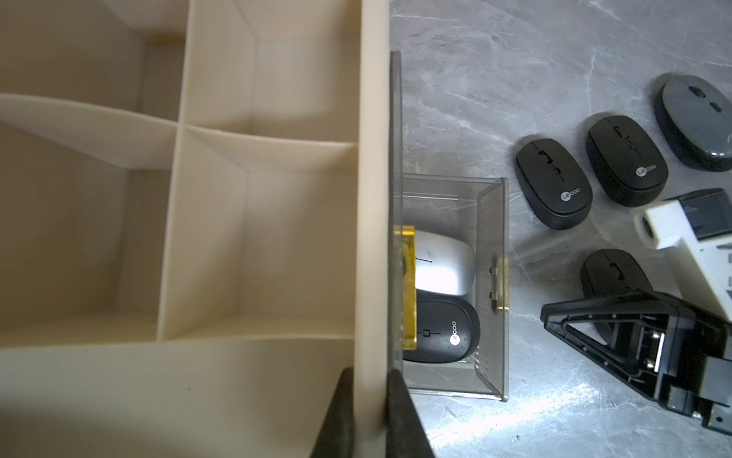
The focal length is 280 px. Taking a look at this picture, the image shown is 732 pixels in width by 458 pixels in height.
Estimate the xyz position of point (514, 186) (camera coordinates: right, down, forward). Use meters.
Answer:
(0.175, -0.047, 0.332)

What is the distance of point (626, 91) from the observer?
335 millimetres

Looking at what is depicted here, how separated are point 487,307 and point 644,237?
14.7cm

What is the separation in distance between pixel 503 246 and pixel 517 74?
0.20 m

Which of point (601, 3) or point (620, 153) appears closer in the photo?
point (620, 153)

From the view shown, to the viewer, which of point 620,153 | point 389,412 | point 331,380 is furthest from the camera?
point 620,153

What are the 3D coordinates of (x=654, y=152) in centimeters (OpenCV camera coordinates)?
(30.8, -7.7, 29.8)

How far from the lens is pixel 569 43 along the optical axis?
34.7 centimetres

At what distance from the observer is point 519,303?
316mm

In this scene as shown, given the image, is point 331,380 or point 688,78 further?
point 688,78

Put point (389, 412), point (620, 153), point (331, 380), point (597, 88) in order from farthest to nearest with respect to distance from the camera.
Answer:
point (597, 88)
point (620, 153)
point (331, 380)
point (389, 412)

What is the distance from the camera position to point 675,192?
1.042 feet

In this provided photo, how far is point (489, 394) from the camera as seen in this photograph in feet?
1.01

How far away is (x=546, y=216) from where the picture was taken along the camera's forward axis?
0.31 m

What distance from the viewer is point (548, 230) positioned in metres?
0.32

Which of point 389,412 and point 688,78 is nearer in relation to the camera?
point 389,412

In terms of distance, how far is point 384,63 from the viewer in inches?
3.39

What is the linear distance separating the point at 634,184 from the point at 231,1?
0.38m

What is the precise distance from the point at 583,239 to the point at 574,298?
62 mm

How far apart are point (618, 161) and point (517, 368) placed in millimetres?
235

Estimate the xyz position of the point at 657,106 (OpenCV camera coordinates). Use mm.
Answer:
(337, -132, 322)

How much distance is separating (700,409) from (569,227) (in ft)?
0.55

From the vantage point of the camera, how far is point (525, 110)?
13.42 inches
